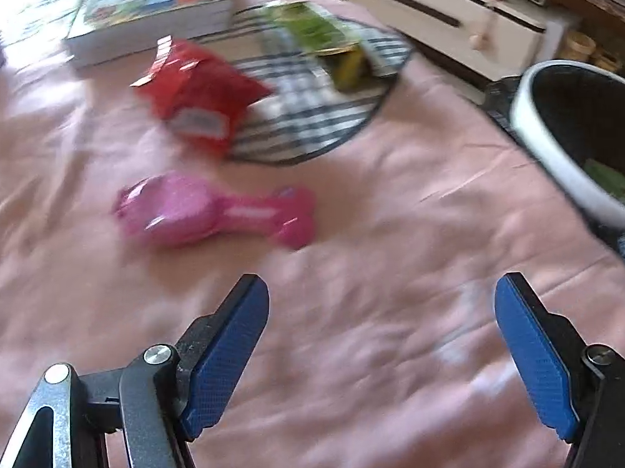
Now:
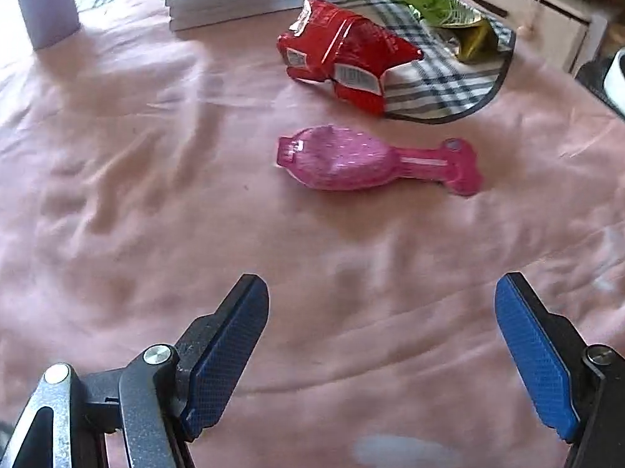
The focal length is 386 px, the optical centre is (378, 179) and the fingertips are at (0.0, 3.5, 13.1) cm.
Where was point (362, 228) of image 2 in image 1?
[180, 282]
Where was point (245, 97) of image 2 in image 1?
[112, 142]
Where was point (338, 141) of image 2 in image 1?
[165, 193]
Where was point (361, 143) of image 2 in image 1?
[184, 197]
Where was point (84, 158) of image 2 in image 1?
out of view
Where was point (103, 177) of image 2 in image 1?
out of view
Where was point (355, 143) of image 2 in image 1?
[178, 197]
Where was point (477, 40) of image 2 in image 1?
[351, 67]
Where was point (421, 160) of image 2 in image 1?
[250, 210]
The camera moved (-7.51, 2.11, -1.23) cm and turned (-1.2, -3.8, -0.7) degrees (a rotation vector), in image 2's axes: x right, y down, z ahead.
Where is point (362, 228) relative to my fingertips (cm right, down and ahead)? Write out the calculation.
Same point in image 1: (180, 282)
Lens distortion: too large to triangulate
Depth: about 17.8 cm
Right of the camera = (x - centre x) * depth / focal length = (362 - 378) * 17.8 / 386 = -0.7 cm
Down from the camera = (y - centre y) * depth / focal length = (228 - 179) * 17.8 / 386 = 2.3 cm
From the fingertips = (right, down, depth) - fingertips = (-0.7, 2.3, 17.8) - (0.0, 3.5, 13.1) = (-0.7, -1.2, 4.7) cm
Between the fingers? no
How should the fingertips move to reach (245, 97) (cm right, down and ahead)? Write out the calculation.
Same point in image 1: (112, 142)
Lens distortion: too large to triangulate
Depth: about 22.7 cm
Right of the camera: about -8.3 cm
Down from the camera: about -5.1 cm
From the fingertips = (right, down, depth) - fingertips = (-8.3, -5.1, 22.7) - (0.0, 3.5, 13.1) = (-8.3, -8.6, 9.6) cm
Between the fingers? no
